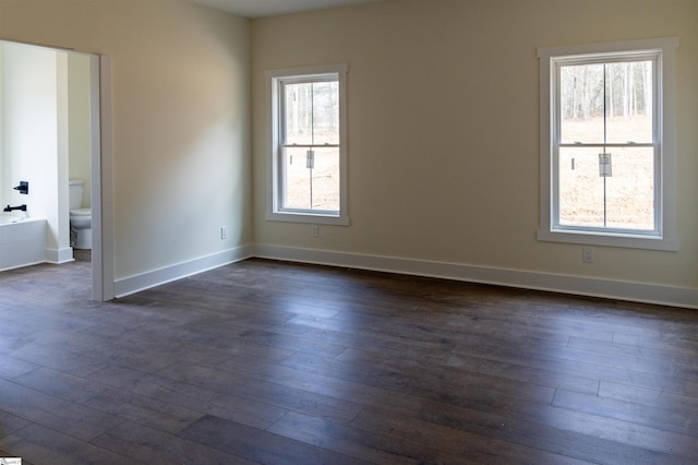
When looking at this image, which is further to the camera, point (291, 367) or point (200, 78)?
point (200, 78)

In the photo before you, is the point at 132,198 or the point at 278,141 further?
the point at 278,141

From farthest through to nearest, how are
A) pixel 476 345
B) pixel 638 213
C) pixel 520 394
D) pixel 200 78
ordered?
pixel 200 78, pixel 638 213, pixel 476 345, pixel 520 394

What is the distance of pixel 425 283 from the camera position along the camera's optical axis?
5176mm

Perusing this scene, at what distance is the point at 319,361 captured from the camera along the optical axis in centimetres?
323

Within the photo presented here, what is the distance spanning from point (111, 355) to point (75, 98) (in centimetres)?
502

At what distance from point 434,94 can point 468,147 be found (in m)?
0.61

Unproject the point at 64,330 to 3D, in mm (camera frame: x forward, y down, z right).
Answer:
(3820, 678, -1972)

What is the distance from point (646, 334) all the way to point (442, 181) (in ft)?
7.43

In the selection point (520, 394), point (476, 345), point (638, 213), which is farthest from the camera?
point (638, 213)

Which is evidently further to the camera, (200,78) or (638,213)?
(200,78)

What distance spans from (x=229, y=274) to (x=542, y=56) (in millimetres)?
3557

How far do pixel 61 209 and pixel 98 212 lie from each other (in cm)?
187

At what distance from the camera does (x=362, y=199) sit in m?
5.74

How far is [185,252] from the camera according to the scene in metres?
5.50

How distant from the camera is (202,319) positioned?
4.09 meters

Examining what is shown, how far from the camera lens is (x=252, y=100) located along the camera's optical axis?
247 inches

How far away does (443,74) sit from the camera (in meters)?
5.17

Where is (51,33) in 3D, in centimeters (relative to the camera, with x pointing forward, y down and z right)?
(401, -145, -217)

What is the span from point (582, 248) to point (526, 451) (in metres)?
2.90

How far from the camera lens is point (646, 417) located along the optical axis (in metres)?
2.54

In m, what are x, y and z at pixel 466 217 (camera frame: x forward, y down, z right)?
(5.22, -0.14, 1.11)

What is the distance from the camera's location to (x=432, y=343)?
140 inches
